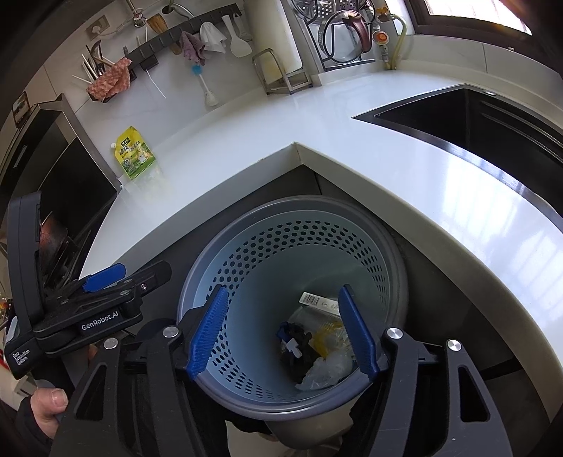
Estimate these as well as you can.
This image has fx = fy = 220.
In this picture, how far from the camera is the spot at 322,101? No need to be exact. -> 38 cm.
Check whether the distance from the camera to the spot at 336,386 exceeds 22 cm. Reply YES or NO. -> NO.
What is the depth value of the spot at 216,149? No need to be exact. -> 38 cm.
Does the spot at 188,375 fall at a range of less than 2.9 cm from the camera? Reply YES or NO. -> NO.
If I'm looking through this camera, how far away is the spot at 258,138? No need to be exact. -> 33 cm.
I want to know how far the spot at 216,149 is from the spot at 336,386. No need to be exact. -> 41 cm.
